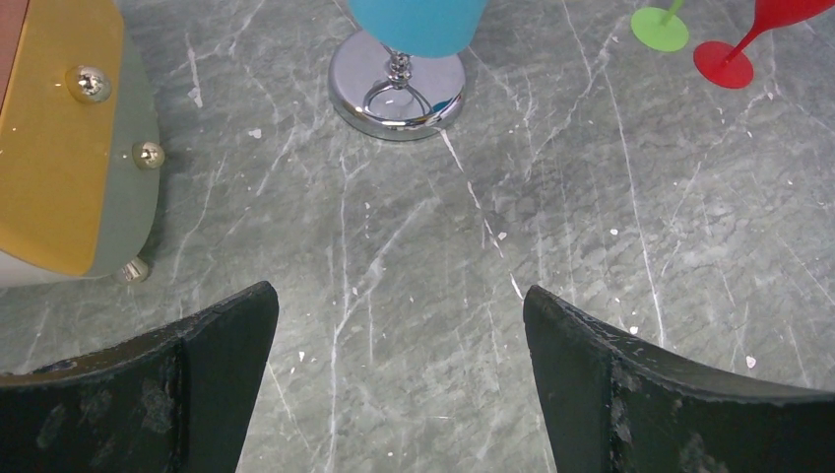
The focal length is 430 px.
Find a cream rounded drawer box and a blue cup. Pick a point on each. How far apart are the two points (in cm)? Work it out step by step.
Cream rounded drawer box: pixel (82, 157), depth ≈ 25.7 cm
Blue cup: pixel (424, 29), depth ≈ 23.0 cm
Offset in the image plane ≈ 21.9 cm
Depth offset = 25.7 - 23.0 = 2.7 cm
Distance = √(offset in the image plane² + depth offset²) = √(21.9² + 2.7²) = 22.1 cm
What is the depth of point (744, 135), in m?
0.475
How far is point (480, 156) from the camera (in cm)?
43.0
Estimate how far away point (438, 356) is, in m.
0.349
